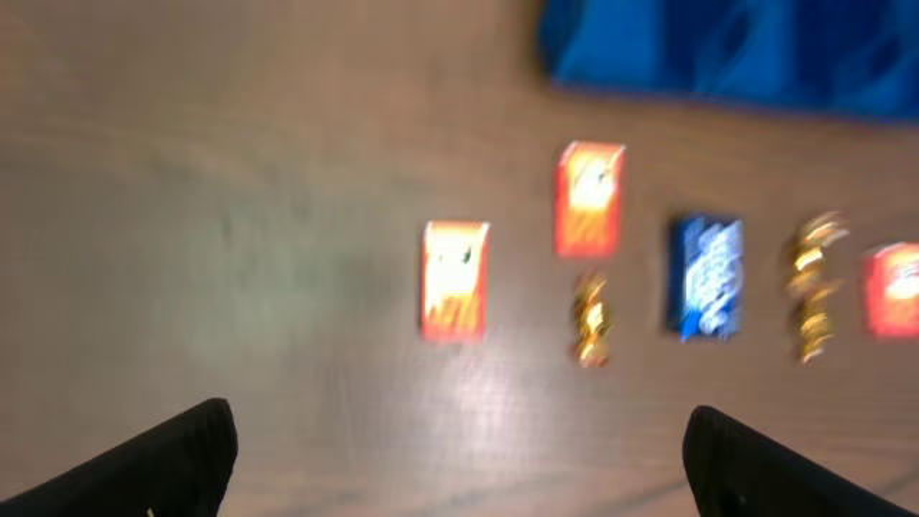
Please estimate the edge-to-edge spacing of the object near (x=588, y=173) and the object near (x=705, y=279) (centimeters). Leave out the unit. 3.7
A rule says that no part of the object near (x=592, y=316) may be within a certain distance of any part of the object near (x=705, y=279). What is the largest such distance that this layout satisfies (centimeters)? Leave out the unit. 4.3
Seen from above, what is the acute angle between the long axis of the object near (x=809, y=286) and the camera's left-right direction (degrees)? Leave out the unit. 78
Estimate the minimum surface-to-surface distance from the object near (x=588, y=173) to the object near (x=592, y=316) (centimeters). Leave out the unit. 1.3
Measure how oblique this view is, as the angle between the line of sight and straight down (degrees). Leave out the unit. 12
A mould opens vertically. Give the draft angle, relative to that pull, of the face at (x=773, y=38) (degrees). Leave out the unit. 88
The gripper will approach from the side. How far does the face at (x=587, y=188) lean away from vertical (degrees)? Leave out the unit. 90
